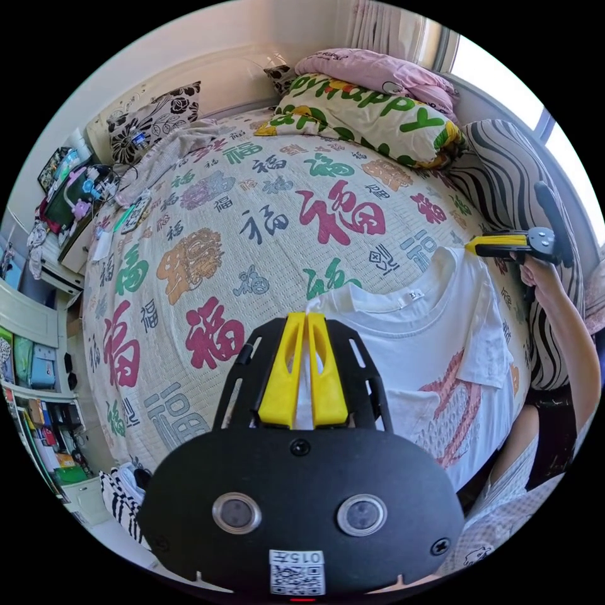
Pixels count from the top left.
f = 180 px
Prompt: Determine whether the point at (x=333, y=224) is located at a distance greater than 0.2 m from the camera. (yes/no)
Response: Yes

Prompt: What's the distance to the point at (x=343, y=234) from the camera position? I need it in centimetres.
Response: 36.4 cm

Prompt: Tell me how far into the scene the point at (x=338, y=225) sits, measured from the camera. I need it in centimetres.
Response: 37.2 cm

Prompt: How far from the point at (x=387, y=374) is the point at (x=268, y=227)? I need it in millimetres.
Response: 391 mm

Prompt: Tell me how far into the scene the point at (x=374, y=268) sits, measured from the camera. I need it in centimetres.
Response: 34.4 cm

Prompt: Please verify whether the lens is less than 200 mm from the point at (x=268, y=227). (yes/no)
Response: No

